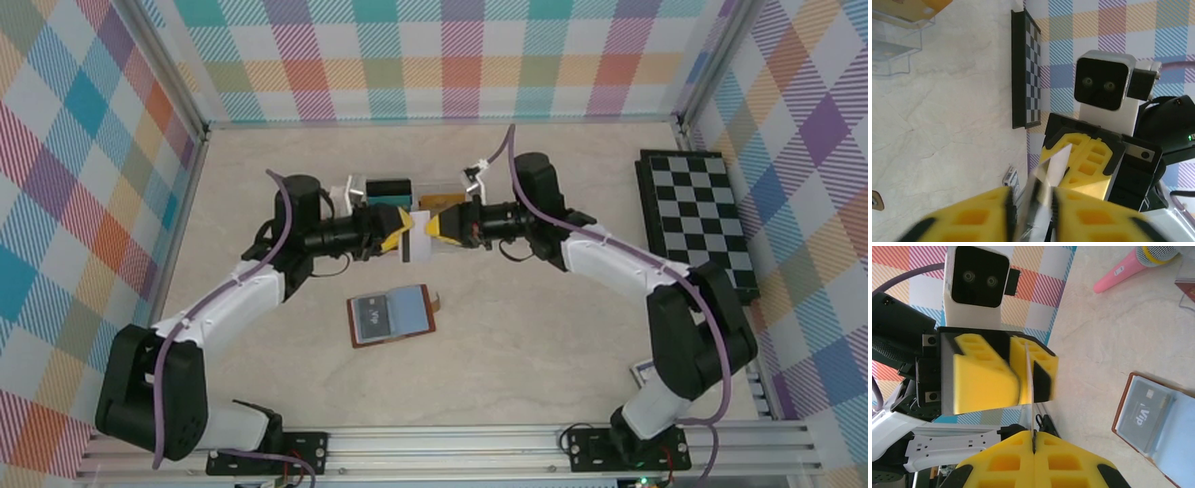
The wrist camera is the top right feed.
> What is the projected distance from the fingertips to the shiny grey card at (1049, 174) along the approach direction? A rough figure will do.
1 cm
